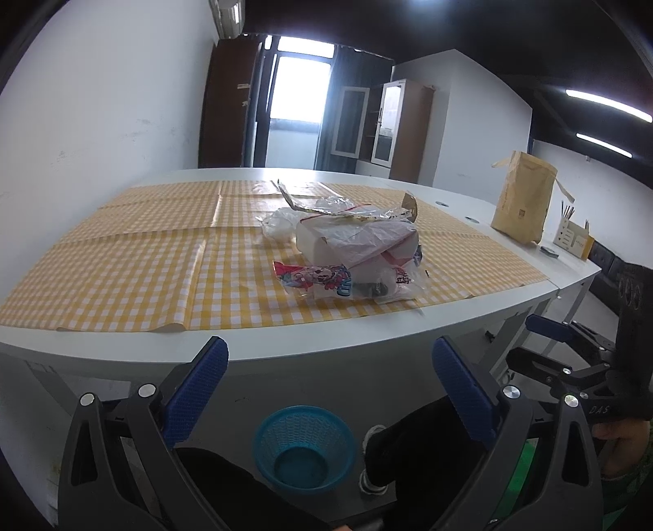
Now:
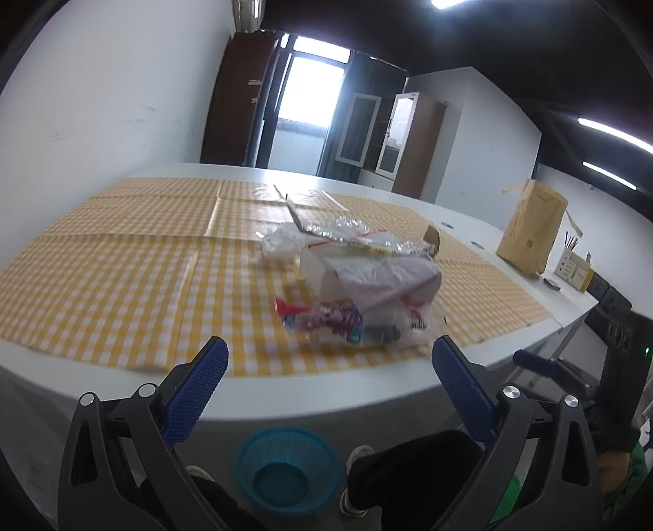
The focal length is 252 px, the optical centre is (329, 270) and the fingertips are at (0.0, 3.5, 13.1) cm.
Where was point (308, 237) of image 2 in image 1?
[300, 214]
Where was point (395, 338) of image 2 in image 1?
[383, 293]
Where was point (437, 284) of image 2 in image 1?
[415, 241]
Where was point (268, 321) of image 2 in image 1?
[270, 286]
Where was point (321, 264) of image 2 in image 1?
[311, 233]
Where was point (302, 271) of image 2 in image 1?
[298, 246]
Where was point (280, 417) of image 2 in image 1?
[281, 357]
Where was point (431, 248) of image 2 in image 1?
[408, 212]
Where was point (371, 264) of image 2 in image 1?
[355, 229]
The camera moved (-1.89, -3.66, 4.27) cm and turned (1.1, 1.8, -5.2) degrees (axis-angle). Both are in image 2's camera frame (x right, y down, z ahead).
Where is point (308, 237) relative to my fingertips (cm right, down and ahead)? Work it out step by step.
Match in image 1: (300, 214)
Lens distortion: small
With the camera's turn undone = (300, 214) rotated by (-1.1, -1.8, 5.2) degrees = (297, 216)
Parallax in y = 216 − 237 = -21 px
Pixels from centre = 216 − 270 = -54 px
Depth = (focal length × move down − pixels from centre × move ahead) / parallax = (252 × (-3.66) − (-54) × 4.27) / (-21) = (-922.32 − (-230.58)) / (-21) = -691.74 / (-21) = 32.9 cm
Right of the camera ≈ -2.7 cm
Down from the camera ≈ -4.5 cm
Offset = (right, down, depth) − fingertips = (-2.7, -4.5, 32.9) − (0.0, 3.5, 13.1) = (-2.7, -8.0, 19.8) cm
Would closing now pinch that exact spot? no
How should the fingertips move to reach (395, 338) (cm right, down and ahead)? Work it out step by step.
Match in image 1: (383, 293)
Lens distortion: too large to triangulate
Depth by eye ≈ 26.9 cm
Right of the camera ≈ 7.5 cm
Down from the camera ≈ 7.6 cm
Offset = (right, down, depth) − fingertips = (7.5, 7.6, 26.9) − (0.0, 3.5, 13.1) = (7.5, 4.1, 13.8) cm
Would closing now pinch that exact spot? no
